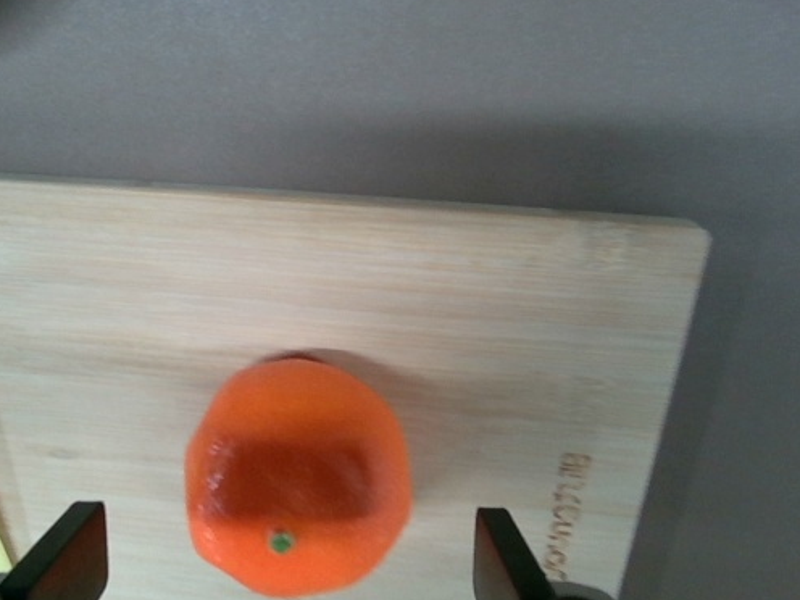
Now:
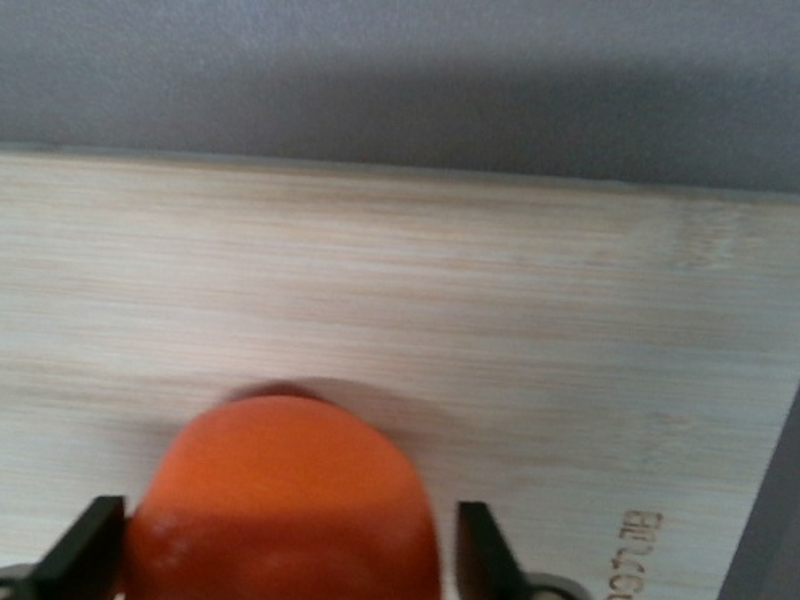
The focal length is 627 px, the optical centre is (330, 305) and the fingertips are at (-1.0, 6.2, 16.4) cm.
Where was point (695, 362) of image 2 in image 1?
[605, 337]
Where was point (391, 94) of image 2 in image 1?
[386, 146]
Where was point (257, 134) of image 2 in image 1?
[290, 174]
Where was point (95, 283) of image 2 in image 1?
[173, 280]
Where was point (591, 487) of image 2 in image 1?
[535, 435]
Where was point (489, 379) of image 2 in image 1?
[457, 351]
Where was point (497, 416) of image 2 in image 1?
[463, 379]
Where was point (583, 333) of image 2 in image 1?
[523, 316]
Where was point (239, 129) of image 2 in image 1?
[278, 171]
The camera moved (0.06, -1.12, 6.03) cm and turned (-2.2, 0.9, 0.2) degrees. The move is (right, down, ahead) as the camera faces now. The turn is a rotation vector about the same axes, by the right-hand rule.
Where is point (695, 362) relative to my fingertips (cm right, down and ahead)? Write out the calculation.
In image 1: (605, 337)
Lens distortion: small
Corrected for the turn = (605, 337) rotated by (2.2, -0.9, -0.2) degrees = (593, 312)
Shift in x = 593 - 695 = -102 px
Pixels from centre = 593 - 330 = 263 px
Depth = (focal length * move right - pixels from centre * move ahead) / shift = (627 * 0.06 - 263 * 6.03) / (-102) = (37.62 - 1585.89) / (-102) = -1548.27 / (-102) = 15.2 cm
Right of the camera = (x - centre x) * depth / focal length = (695 - 330) * 15.2 / 627 = 8.8 cm
Down from the camera = (y - centre y) * depth / focal length = (362 - 305) * 15.2 / 627 = 1.4 cm
From the fingertips = (right, down, depth) - fingertips = (8.8, 1.4, 15.2) - (-1.0, 6.2, 16.4) = (9.8, -4.8, -1.2) cm
Would closing now pinch that exact spot? no
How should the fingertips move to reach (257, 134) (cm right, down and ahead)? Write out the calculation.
In image 1: (290, 174)
Lens distortion: small
Corrected for the turn = (290, 174) rotated by (2.2, -0.9, -0.2) degrees = (279, 149)
Shift in x = 279 - 257 = 22 px
Pixels from centre = 279 - 330 = -51 px
Depth = (focal length * move right - pixels from centre * move ahead) / shift = (627 * 0.06 - (-51) * 6.03) / 22 = (37.62 - (-307.53)) / 22 = 345.15 / 22 = 15.7 cm
Right of the camera = (x - centre x) * depth / focal length = (257 - 330) * 15.7 / 627 = -1.8 cm
Down from the camera = (y - centre y) * depth / focal length = (134 - 305) * 15.7 / 627 = -4.3 cm
From the fingertips = (right, down, depth) - fingertips = (-1.8, -4.3, 15.7) - (-1.0, 6.2, 16.4) = (-0.8, -10.5, -0.7) cm
Would closing now pinch that exact spot? no
